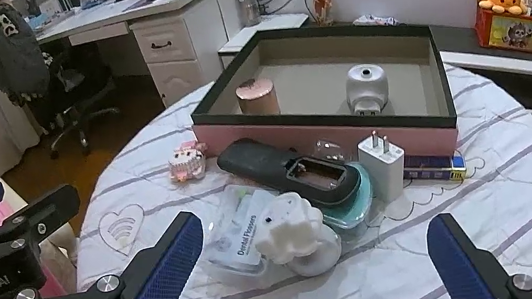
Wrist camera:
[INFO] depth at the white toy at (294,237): 207 mm.
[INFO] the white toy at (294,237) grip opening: 46 mm.
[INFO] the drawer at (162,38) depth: 1167 mm.
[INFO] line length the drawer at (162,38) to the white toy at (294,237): 1212 mm.
